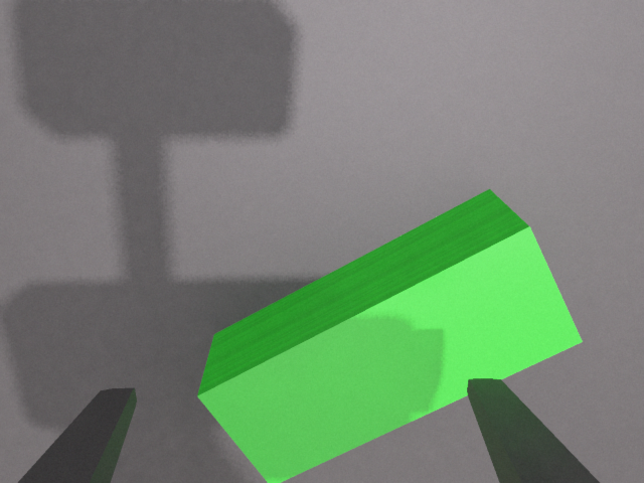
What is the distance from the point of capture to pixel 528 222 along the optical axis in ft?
0.580

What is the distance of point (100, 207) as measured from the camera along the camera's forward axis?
170 mm

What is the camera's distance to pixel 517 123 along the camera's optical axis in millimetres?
165

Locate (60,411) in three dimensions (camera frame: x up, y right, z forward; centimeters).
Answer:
(-6.0, -9.3, 19.8)

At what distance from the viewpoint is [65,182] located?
0.548 ft

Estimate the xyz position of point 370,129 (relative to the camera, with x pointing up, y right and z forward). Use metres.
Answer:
(0.033, 0.014, 0.164)

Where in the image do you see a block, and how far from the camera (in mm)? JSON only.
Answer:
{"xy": [386, 339], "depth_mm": 153}

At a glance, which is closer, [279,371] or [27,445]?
[279,371]

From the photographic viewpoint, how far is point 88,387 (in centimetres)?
19.5

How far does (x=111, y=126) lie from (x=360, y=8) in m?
0.078

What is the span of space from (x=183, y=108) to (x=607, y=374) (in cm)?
17.1

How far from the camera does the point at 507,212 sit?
15.3cm

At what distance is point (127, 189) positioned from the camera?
0.552 ft

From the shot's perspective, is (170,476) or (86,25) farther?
(170,476)

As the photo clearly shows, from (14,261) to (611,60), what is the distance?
0.621 ft

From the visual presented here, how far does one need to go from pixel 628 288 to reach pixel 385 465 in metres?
0.108

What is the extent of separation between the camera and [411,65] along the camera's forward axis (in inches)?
6.20
